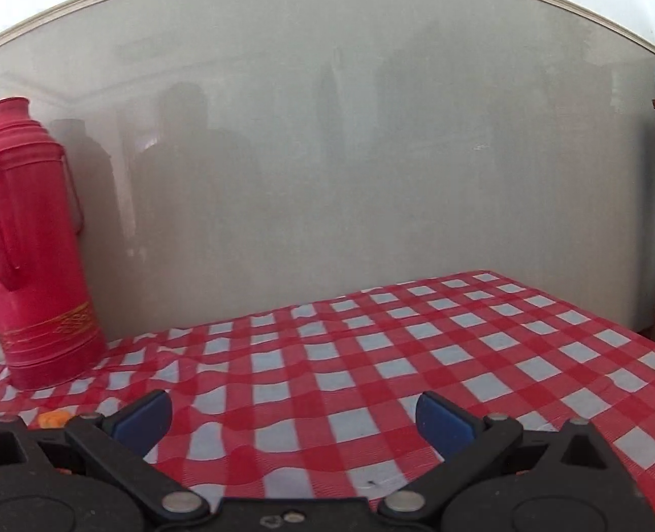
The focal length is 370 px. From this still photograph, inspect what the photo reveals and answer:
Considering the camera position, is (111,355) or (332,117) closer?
(111,355)

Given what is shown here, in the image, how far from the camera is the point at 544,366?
0.901 ft

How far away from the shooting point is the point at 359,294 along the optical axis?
20.97 inches

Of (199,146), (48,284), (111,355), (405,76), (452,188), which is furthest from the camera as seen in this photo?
(452,188)

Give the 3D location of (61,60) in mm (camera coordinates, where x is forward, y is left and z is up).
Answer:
(403, 385, 326)

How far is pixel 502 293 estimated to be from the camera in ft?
1.50

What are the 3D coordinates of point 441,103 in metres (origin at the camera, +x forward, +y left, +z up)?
(0.537, -0.180, 0.255)

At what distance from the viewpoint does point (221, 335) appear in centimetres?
44.0

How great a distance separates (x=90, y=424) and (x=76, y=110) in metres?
0.54

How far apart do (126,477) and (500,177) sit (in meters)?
0.65

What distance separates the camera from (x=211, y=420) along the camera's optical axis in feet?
0.86

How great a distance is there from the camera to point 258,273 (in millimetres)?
524

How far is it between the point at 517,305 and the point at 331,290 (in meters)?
0.26

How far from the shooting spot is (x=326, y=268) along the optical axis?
1.779 ft

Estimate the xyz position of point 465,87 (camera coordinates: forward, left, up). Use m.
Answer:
(0.539, -0.227, 0.293)

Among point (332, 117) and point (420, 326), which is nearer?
point (420, 326)

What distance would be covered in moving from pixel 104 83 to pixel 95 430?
53.9cm

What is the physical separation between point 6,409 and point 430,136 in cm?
67.0

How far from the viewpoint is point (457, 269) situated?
585mm

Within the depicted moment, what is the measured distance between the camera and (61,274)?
1.173 feet

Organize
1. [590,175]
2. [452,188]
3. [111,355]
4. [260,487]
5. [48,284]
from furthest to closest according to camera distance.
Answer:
[590,175], [452,188], [111,355], [48,284], [260,487]

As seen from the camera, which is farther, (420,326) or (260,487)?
(420,326)

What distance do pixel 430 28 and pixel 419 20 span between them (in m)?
0.02
